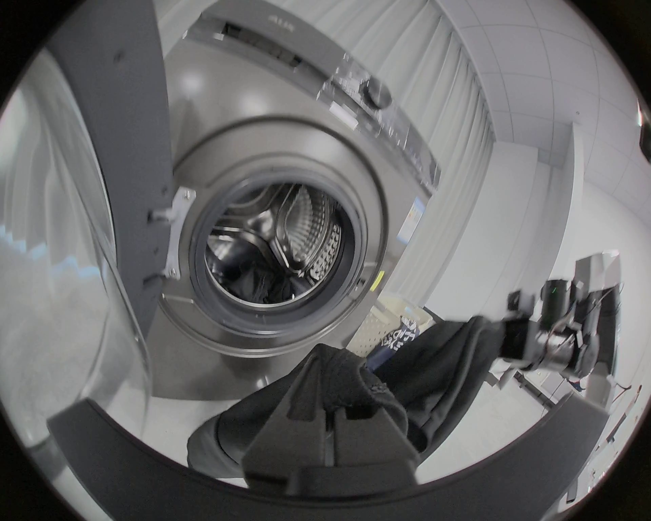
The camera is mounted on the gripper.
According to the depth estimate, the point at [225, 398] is 36.6 cm from the camera.
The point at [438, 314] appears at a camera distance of 207.1 cm.
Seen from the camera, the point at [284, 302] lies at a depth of 43.0 cm.
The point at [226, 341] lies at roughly 30.4 cm from the camera.
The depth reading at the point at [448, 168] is 125.8 cm.
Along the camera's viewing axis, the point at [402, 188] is 34.5 cm out.
